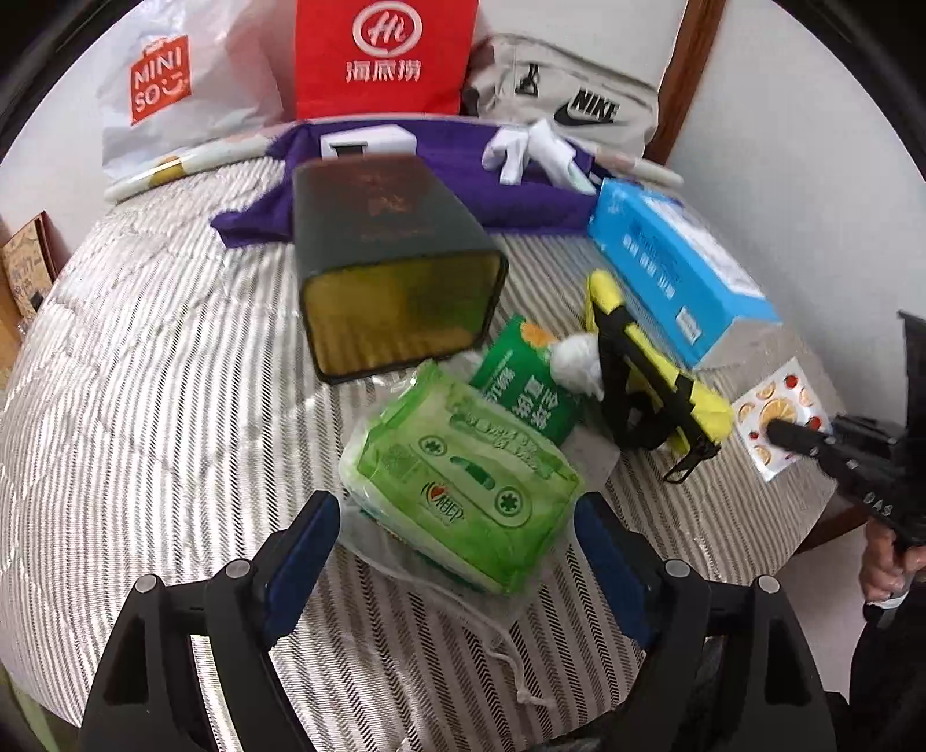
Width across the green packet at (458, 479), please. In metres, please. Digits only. 0.069
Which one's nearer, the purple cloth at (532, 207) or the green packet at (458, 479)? green packet
